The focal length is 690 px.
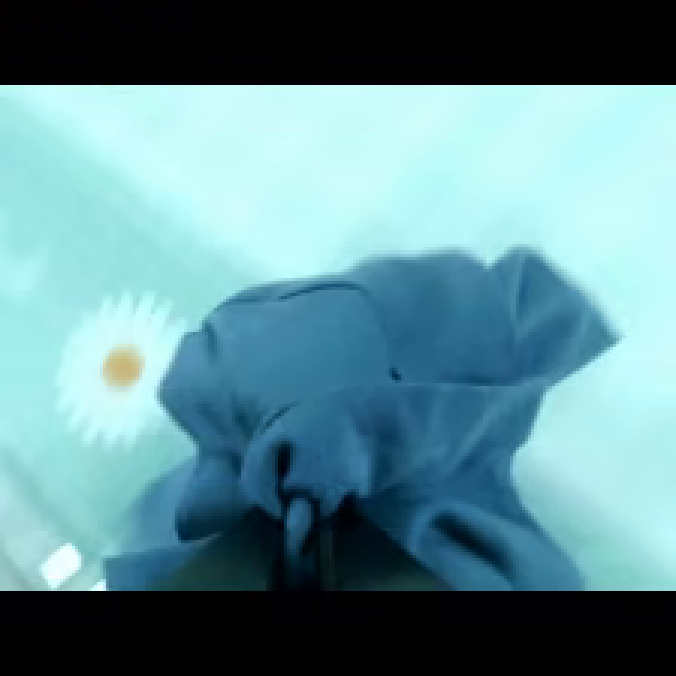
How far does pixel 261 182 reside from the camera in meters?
0.57

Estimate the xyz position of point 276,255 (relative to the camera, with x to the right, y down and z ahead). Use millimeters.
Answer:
(-14, -95, 542)

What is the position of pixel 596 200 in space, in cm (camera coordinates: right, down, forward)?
(20.6, -11.9, 47.2)

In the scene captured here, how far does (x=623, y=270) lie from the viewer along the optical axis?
17.79 inches

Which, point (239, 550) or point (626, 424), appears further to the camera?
point (626, 424)

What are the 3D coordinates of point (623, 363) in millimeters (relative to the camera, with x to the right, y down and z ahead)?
(207, -7, 435)

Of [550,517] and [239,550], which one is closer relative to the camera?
[239,550]

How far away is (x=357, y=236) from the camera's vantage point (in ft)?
1.72

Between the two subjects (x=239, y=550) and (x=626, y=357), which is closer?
(x=239, y=550)

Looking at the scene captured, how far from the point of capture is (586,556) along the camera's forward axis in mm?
416

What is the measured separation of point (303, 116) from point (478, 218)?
0.18 m

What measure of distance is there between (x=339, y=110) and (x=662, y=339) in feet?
0.99

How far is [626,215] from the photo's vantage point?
0.46 metres

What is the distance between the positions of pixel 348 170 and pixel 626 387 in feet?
0.86

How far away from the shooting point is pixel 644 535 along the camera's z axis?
407 mm

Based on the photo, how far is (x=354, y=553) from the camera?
0.15 m

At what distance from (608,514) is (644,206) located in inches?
8.09

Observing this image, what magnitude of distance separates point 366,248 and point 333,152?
0.10 meters

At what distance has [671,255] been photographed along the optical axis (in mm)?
445

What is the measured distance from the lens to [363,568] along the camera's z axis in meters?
0.14

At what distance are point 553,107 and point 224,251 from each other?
0.27 metres
